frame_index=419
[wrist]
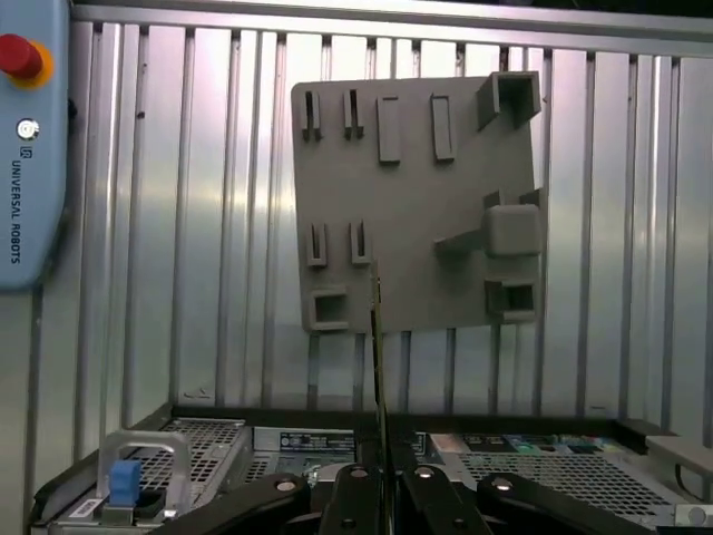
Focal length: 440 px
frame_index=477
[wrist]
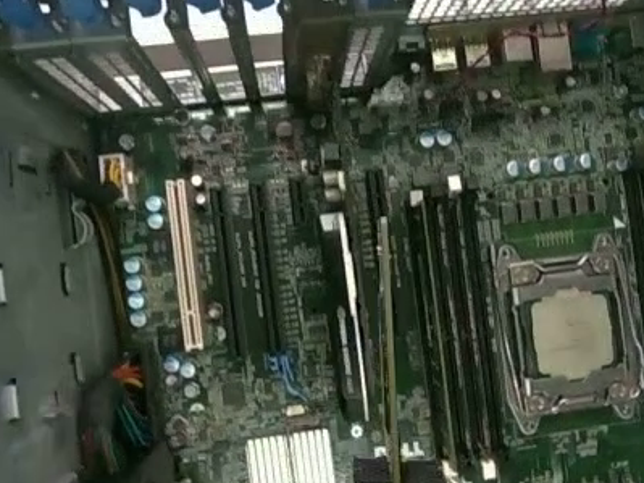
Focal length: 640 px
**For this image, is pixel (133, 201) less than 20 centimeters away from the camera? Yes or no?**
No

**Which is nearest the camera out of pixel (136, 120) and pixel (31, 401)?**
pixel (31, 401)

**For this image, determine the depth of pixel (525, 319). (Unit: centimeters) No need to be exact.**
34

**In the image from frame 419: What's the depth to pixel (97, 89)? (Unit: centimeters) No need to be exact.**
38

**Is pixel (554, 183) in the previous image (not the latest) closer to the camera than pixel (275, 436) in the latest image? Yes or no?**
No

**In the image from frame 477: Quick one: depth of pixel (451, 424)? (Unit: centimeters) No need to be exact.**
33

